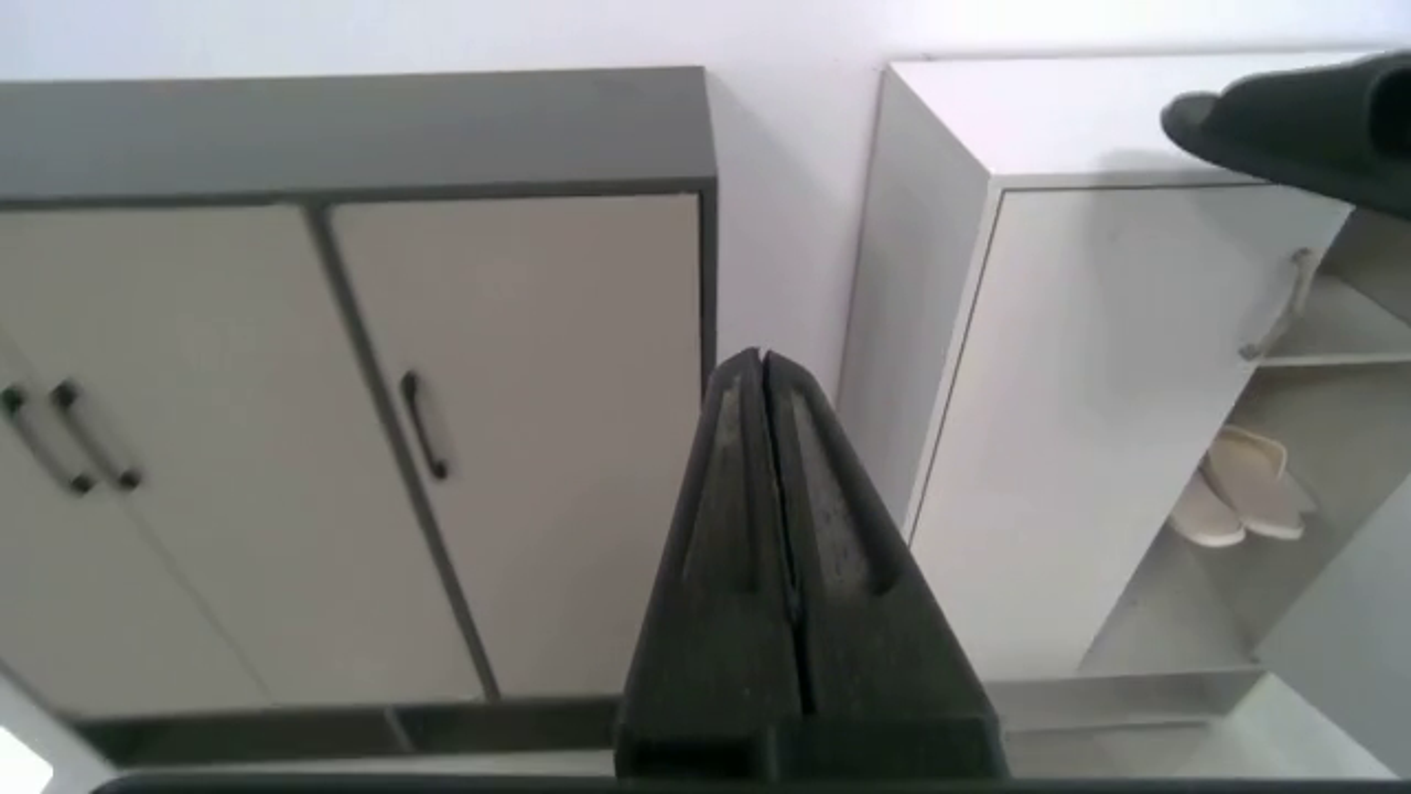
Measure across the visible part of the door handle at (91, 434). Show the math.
Actual span ≈ 10.5 cm
Opposite edges: (58, 387), (131, 490)
Span in the image = √((131 − 58)² + (490 − 387)²) = 126 px
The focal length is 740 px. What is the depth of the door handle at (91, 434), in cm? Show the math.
Distance = focal length × actual span / span in the image = 740 × 10.5 / 126 = 61.7 cm
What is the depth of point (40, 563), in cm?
69.1
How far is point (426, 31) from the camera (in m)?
0.65
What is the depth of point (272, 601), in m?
0.72
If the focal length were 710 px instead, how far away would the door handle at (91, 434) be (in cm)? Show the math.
Distance = focal length × actual span / span in the image = 710 × 10.5 / 126 = 59.2 cm
